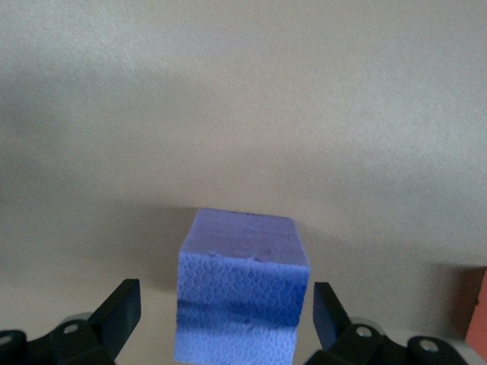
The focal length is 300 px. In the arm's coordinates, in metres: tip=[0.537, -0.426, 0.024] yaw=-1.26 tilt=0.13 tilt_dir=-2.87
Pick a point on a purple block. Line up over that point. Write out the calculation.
Purple block: pixel (242, 285)
Spot straight below the gripper: (227, 297)
Error right in the image ≈ 0.010 m
Error up in the image ≈ 0.025 m
Image right, in the arm's axes = (cos(yaw), sin(yaw)) = (cos(-1.26), sin(-1.26)) = (0.306, -0.952)
Image up, in the arm's axes = (-sin(yaw), cos(yaw)) = (0.952, 0.306)
Move = error right × image right + error up × image up = 0.010 × (0.306, -0.952) + 0.025 × (0.952, 0.306) = (0.027, -0.002) m
New position = tip + move = (0.537, -0.426) + (0.027, -0.002) = (0.564, -0.428) m
Length of the move = √(0.027² + (-0.002)²) = 0.027 m
Lined up before the move (within 0.02 m)? 0.027 ≥ 0.02, so no
